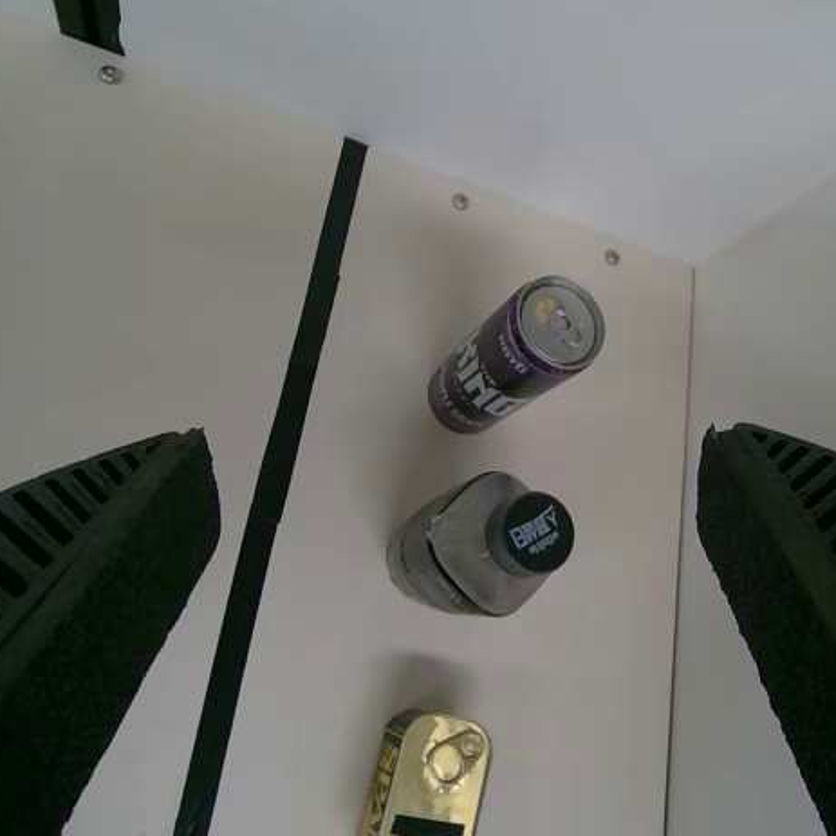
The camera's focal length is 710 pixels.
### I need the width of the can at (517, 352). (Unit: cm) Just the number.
5.4

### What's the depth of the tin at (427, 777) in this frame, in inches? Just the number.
15.6

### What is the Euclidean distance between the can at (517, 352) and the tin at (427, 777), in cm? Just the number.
24.3

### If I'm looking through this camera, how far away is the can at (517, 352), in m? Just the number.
0.384

